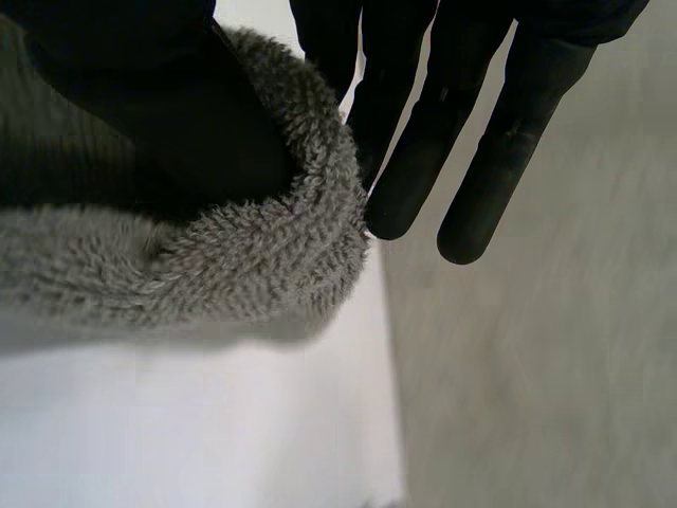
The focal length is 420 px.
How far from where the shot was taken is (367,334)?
58.7 cm

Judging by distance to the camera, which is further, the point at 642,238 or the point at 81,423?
the point at 642,238

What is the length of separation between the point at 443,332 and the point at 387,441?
186 millimetres

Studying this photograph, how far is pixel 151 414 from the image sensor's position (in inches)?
9.05

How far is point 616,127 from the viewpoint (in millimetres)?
585

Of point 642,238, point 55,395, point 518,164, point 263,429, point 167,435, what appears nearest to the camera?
point 518,164

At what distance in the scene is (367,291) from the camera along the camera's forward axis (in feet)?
2.006

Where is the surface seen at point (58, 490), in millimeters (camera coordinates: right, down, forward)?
(-121, 105, 181)

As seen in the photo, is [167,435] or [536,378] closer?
[167,435]

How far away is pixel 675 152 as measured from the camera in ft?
1.825

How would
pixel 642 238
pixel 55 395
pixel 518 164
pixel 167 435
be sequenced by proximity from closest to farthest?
1. pixel 518 164
2. pixel 55 395
3. pixel 167 435
4. pixel 642 238

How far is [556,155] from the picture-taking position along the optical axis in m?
0.613

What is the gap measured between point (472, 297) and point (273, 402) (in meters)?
0.408

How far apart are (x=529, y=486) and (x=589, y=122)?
536 mm

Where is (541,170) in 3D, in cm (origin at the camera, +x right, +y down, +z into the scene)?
(30.8, -11.9, 62.0)

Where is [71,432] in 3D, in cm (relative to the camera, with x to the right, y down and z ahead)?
(-12.1, 8.3, 18.9)

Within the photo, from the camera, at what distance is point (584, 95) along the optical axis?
603 mm

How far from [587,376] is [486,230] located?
0.585 m

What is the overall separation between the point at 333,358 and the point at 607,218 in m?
0.436

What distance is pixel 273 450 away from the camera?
0.333 metres

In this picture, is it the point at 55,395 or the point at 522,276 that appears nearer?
the point at 55,395

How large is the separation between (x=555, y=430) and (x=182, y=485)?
548mm

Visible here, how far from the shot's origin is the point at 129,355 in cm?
22.2
